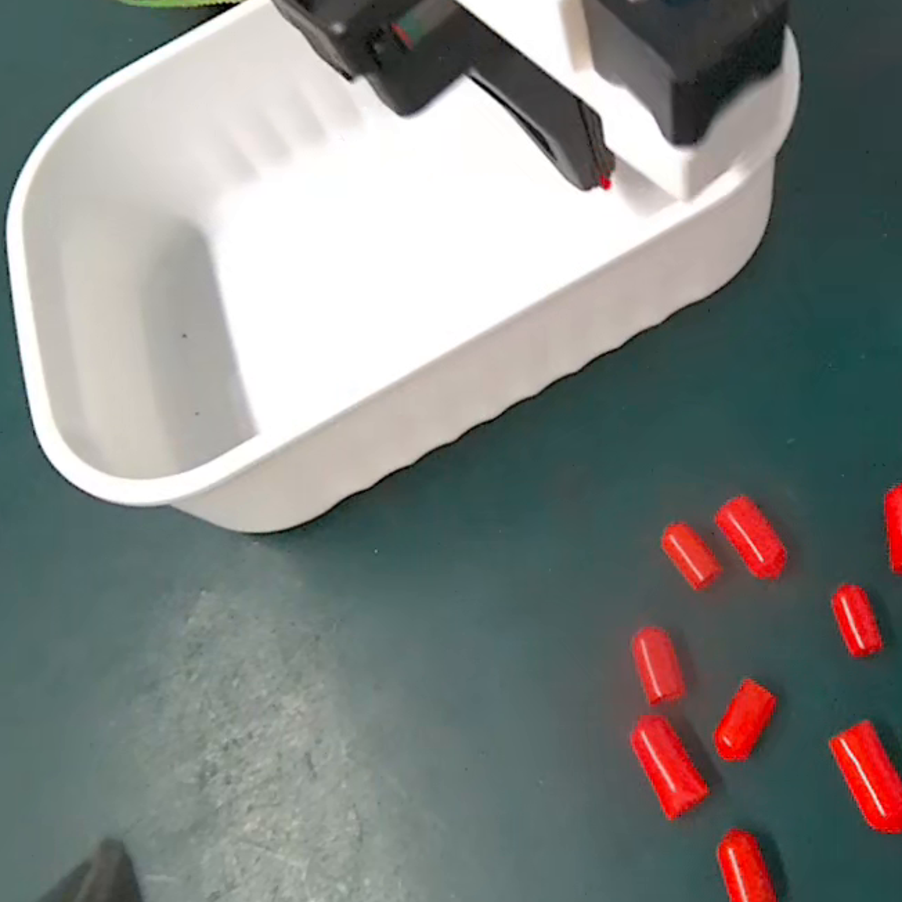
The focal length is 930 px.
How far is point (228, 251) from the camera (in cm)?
38.1
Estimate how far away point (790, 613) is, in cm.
27.7
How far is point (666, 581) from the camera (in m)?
0.288
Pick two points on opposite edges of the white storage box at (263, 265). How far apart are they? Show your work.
Physical span ≈ 22.9 cm
Endpoints: (7, 245), (694, 301)
Span in pixels = sqrt((694 - 7)^2 + (301 - 245)^2) = 689 px
